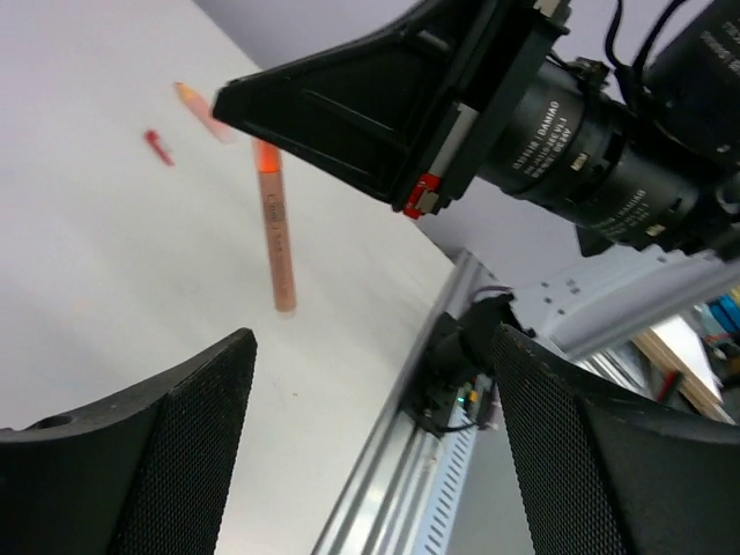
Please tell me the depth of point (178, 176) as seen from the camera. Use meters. 0.514m
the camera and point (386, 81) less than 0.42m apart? Yep
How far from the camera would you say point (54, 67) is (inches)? 19.2in
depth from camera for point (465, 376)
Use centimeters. 56.8cm
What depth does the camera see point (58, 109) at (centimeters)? 46.3cm
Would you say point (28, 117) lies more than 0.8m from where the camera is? Nope
